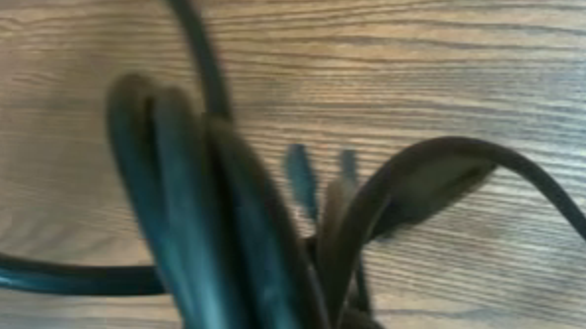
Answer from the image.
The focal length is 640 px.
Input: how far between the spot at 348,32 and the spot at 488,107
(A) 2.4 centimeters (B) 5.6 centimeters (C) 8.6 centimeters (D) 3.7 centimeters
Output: (C) 8.6 centimeters
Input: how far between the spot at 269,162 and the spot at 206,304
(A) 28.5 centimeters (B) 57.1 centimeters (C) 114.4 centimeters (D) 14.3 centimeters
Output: (A) 28.5 centimeters
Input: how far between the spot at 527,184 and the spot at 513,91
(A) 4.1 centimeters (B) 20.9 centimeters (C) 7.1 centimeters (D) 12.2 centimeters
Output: (A) 4.1 centimeters
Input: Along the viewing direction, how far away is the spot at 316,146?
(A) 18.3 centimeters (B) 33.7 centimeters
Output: (B) 33.7 centimeters
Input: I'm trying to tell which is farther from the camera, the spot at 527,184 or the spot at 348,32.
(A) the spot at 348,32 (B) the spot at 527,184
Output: (A) the spot at 348,32
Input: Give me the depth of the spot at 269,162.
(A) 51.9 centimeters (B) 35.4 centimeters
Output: (B) 35.4 centimeters
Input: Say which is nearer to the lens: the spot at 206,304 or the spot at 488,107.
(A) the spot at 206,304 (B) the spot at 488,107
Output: (A) the spot at 206,304
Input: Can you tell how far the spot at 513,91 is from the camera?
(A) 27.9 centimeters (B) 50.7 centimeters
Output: (A) 27.9 centimeters
